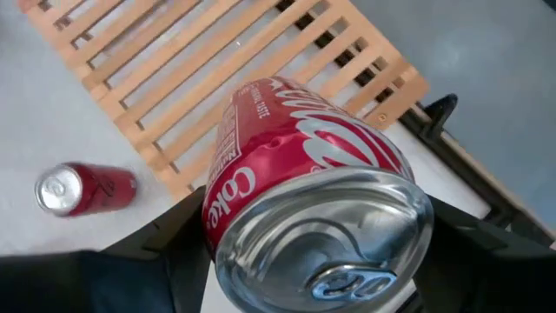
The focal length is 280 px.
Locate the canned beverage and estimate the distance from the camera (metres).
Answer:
(304, 188), 0.067 metres

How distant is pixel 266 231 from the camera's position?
70mm

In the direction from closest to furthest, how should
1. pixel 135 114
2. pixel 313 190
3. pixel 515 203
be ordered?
pixel 313 190
pixel 135 114
pixel 515 203

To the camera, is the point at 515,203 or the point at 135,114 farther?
the point at 515,203

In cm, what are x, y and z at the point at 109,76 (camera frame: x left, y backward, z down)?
(16.7, -28.2, -8.1)

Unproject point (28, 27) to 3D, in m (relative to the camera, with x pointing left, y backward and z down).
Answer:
(0.416, -0.472, -0.216)

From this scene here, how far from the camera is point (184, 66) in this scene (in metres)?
0.28

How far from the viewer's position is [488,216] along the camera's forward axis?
41.6 centimetres

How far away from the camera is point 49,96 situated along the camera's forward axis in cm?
46.0

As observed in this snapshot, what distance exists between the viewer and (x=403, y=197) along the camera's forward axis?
0.232 feet

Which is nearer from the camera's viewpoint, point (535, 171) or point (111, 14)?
point (111, 14)

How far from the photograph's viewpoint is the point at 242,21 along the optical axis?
0.28 meters

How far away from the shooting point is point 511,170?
1.23m

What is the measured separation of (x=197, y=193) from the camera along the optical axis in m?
0.10

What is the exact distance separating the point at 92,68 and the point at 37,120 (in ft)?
0.88

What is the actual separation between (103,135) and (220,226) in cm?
46.0

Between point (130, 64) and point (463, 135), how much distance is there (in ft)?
4.48

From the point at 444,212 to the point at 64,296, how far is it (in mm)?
89
